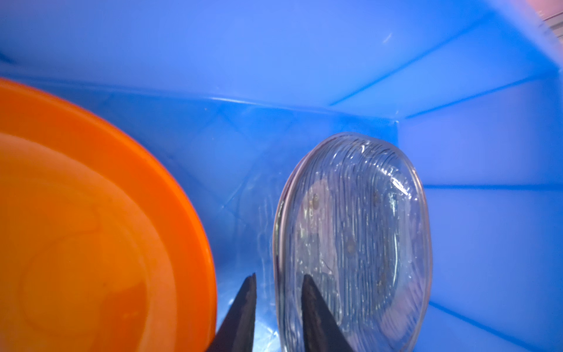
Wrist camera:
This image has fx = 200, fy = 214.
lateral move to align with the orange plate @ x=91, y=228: left 70 mm
